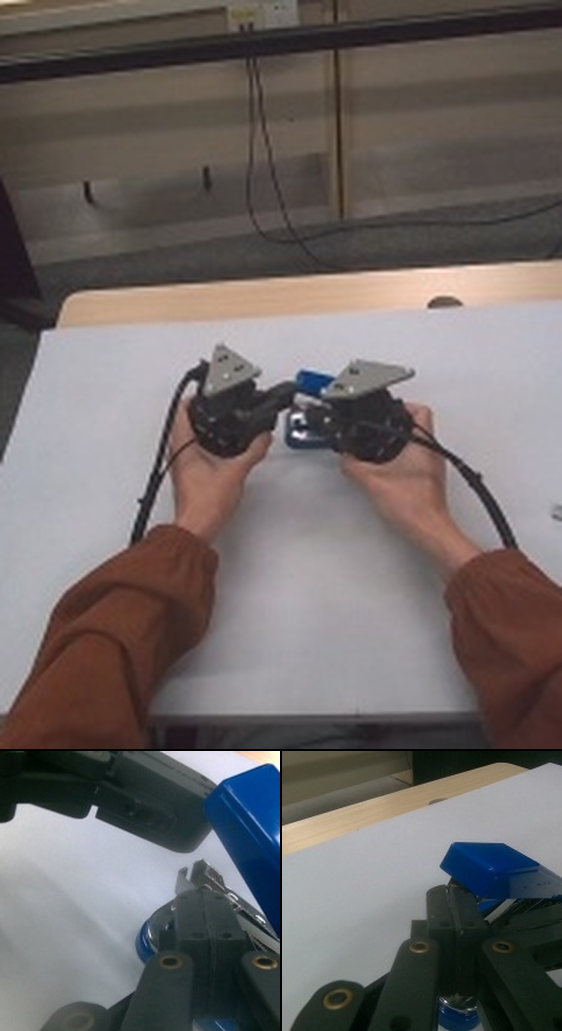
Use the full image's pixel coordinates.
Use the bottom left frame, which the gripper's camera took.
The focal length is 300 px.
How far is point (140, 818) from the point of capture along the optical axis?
0.321 ft

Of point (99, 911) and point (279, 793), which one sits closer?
point (279, 793)

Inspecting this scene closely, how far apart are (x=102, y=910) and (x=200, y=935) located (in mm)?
101

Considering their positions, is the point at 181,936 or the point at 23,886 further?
the point at 23,886

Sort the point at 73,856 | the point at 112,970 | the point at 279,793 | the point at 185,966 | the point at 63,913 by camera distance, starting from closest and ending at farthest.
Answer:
the point at 185,966 < the point at 279,793 < the point at 112,970 < the point at 63,913 < the point at 73,856

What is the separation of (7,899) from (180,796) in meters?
0.116

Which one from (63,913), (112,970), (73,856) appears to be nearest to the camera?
(112,970)

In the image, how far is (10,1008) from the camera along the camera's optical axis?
128 millimetres

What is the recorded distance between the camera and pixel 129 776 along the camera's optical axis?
91 mm

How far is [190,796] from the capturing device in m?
0.094

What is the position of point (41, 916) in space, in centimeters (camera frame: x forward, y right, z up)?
(15.9, -5.0, -1.3)

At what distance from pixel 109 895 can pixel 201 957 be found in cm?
10.9

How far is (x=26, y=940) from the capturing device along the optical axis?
14.9 centimetres

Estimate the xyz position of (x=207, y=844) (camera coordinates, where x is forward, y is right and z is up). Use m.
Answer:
(0.197, 0.046, 0.032)

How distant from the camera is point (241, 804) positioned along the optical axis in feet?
0.269

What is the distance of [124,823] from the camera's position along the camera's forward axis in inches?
3.94

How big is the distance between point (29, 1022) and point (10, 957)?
0.111 ft

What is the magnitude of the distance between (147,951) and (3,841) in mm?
126

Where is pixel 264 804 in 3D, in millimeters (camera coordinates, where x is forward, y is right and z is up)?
(83, 36, 25)

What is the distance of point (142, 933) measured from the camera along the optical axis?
0.462 ft

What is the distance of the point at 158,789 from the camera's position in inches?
3.67

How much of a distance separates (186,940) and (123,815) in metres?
0.052

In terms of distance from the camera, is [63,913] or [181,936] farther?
[63,913]
